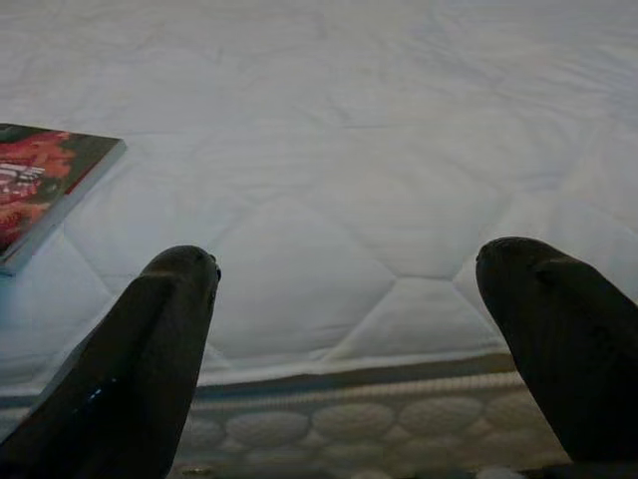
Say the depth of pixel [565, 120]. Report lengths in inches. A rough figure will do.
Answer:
13 inches.
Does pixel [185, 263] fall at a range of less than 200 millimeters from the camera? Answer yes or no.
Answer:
Yes.
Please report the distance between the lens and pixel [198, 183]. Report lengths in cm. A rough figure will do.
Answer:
31 centimeters.
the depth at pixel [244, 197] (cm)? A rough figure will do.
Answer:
30 centimeters.
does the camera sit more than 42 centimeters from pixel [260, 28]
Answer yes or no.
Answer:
Yes.
